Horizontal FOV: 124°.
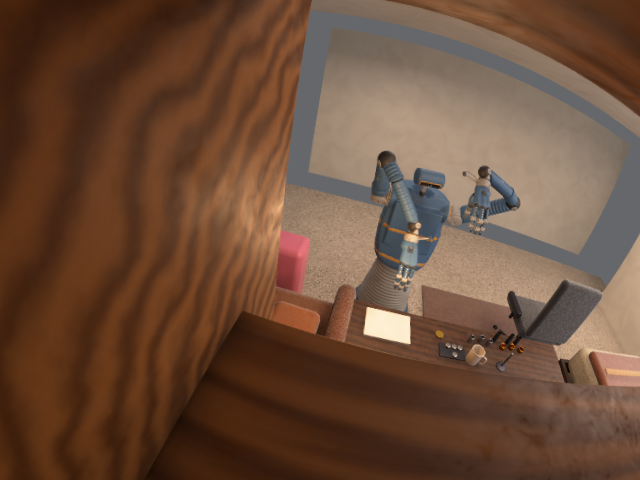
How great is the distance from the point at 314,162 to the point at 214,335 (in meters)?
5.326

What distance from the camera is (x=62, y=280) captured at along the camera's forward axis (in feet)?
0.254

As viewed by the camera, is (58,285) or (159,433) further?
(159,433)

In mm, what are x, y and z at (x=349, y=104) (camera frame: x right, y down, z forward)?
(500, -2297, 4629)

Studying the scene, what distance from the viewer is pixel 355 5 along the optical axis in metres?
2.018

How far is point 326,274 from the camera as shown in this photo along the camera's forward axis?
313.6 centimetres

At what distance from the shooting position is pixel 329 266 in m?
3.256

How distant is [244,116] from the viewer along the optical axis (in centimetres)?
18.9

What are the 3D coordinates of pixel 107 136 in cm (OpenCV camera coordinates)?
(-7.8, -3.8, 8.4)

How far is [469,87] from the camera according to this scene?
12.942ft

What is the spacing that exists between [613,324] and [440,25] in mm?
4857

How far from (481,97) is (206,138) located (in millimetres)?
5220

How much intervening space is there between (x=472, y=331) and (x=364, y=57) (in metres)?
4.335

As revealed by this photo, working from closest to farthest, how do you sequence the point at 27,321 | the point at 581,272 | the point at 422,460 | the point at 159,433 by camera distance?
the point at 27,321 → the point at 159,433 → the point at 422,460 → the point at 581,272

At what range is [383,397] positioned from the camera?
240 mm

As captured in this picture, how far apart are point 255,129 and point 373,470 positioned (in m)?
0.284

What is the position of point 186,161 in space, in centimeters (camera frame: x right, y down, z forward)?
(-7.0, -4.1, 14.1)

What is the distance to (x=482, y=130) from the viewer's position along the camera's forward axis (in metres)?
4.249

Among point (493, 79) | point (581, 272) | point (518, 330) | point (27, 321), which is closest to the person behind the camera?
point (27, 321)

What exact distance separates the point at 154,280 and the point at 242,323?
0.532 feet

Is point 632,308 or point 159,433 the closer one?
point 159,433

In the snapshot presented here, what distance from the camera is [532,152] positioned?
4142 mm

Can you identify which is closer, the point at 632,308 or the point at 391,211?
the point at 391,211
